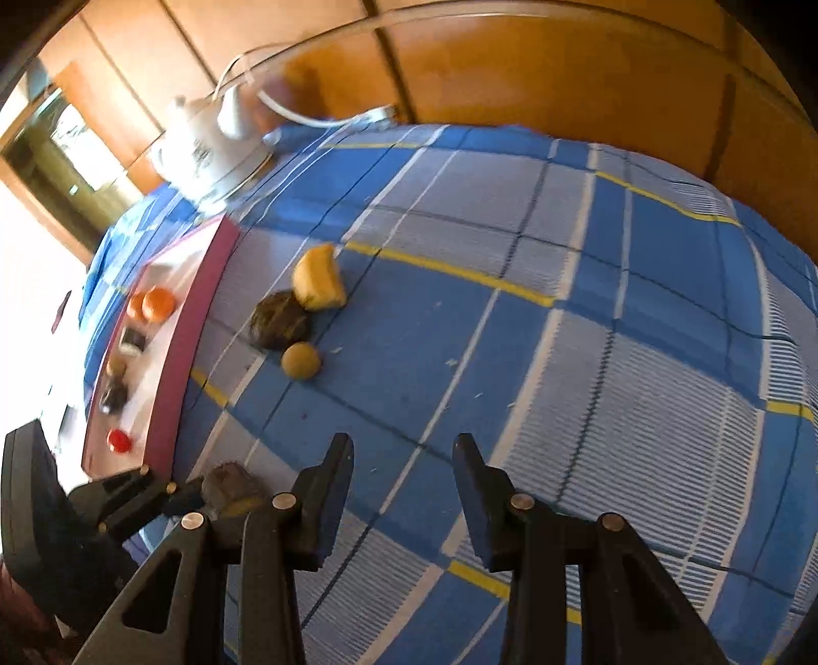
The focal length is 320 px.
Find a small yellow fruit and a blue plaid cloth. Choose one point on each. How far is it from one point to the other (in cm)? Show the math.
Small yellow fruit: pixel (299, 361), depth ≈ 18.6 cm
Blue plaid cloth: pixel (577, 306), depth ≈ 16.9 cm
Gap across the image ≈ 17.3 cm
Depth gap = 18.6 - 16.9 = 1.7 cm
Total distance = sqrt(gap across the image^2 + depth gap^2) = sqrt(17.3^2 + 1.7^2) = 17.4 cm
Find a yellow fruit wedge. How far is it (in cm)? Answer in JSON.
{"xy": [316, 275], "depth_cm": 19.6}
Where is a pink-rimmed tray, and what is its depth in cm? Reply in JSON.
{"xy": [188, 266], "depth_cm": 31.6}
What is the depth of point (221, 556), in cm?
6.1
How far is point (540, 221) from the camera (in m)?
0.20
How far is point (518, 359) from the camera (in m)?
0.17
